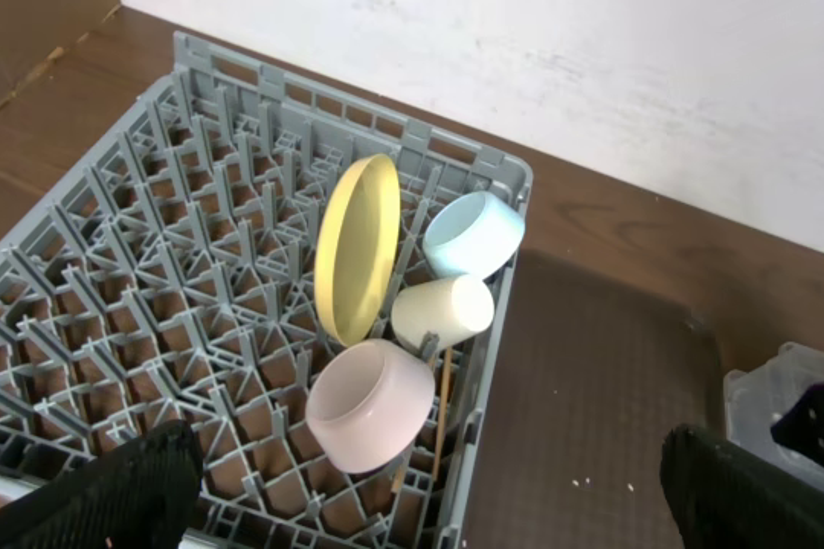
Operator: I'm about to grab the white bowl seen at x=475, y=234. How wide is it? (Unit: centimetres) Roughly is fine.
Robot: approx. 10 centimeters
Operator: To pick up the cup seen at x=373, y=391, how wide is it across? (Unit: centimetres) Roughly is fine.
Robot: approx. 10 centimeters
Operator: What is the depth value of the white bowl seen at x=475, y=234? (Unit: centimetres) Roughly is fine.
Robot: approx. 50 centimeters
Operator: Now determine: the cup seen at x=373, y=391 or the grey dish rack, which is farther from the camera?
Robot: the grey dish rack
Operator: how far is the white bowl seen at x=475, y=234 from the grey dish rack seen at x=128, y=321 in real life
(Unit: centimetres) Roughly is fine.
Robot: approx. 36 centimeters
